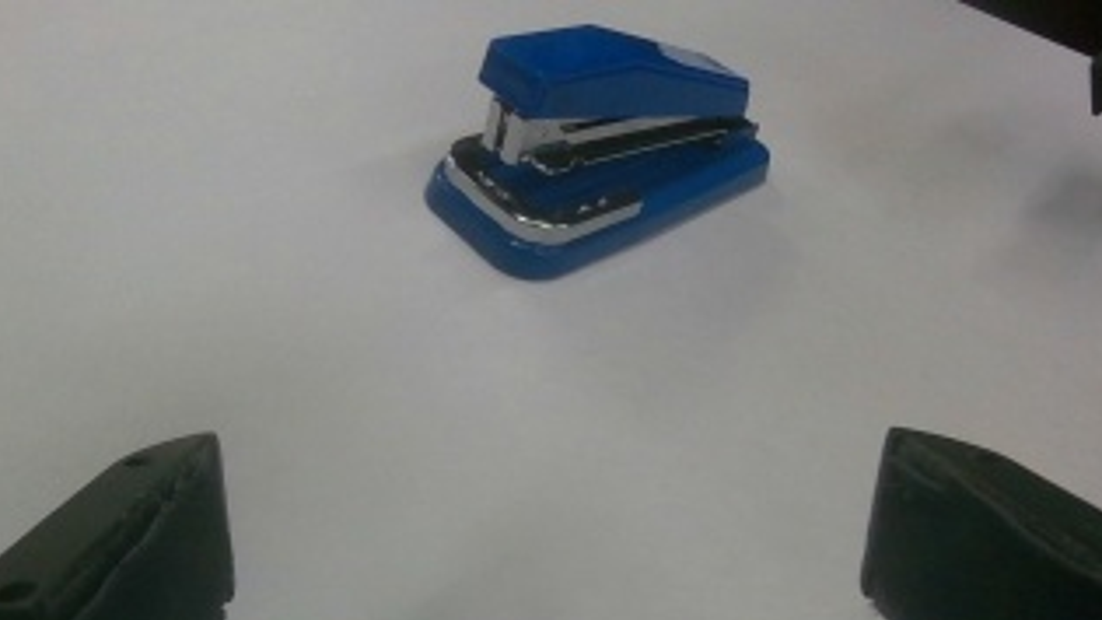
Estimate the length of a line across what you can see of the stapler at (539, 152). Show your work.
Physical size ≈ 11.0 cm
Endpoints: (429, 202), (725, 68)
Size in the image = sqrt((725 - 429)^2 + (202 - 68)^2) = 325 px
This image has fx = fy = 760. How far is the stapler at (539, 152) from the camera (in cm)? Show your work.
Distance = focal length * physical size / size in the image = 760 * 11.0 / 325 = 25.7 cm
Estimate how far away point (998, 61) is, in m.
0.42
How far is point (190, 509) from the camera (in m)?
0.08
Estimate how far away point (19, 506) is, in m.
0.15
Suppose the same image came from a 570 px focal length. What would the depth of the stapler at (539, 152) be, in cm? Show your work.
Distance = focal length * physical size / size in the image = 570 * 11.0 / 325 = 19.3 cm
